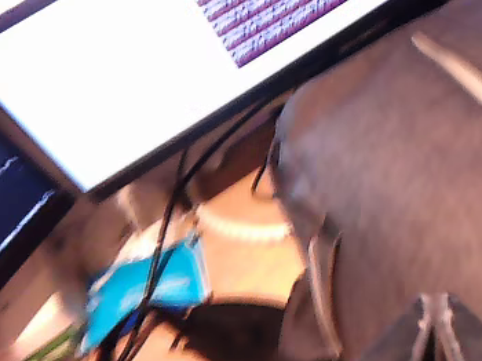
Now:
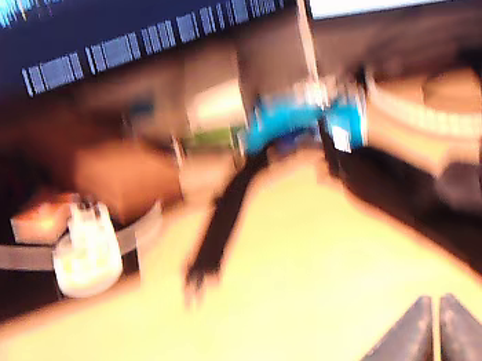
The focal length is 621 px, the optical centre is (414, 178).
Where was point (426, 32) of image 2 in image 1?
[232, 124]
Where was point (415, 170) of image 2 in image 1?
[263, 311]
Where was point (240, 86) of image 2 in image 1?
[54, 291]
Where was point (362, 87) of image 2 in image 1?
[191, 218]
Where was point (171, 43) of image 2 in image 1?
out of view
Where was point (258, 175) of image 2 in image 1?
out of view
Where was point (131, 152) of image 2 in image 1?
out of view
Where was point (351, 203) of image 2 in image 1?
out of view
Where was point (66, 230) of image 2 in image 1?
out of view
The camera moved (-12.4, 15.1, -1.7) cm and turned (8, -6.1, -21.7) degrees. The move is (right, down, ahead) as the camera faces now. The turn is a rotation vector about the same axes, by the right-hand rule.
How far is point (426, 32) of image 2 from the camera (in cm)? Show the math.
Match in image 1: (232, 124)
Lens distortion: small
Without the rotation = (232, 124) rotated by (-8, 6.1, 21.7) degrees = (317, 160)
Shift in y = 160 - 32 = 128 px
Pixels from centre = 160 - 178 = -18 px
Depth = (focal length * move down - pixels from centre * move ahead) / shift = (621 * 15.1 - (-18) * (-1.7)) / 128 = (9377.1 - 30.6) / 128 = 9346.5 / 128 = 73.0 cm
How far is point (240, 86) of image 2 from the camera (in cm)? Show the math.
Match in image 1: (54, 291)
Lens distortion: small
Without the rotation = (54, 291) rotated by (-8, 6.1, 21.7) degrees = (99, 246)
Shift in y = 246 - 86 = 160 px
Pixels from centre = 246 - 178 = 68 px
Depth = (focal length * move down - pixels from centre * move ahead) / shift = (621 * 15.1 - 68 * (-1.7)) / 160 = (9377.1 - (-115.6)) / 160 = 9492.7 / 160 = 59.3 cm
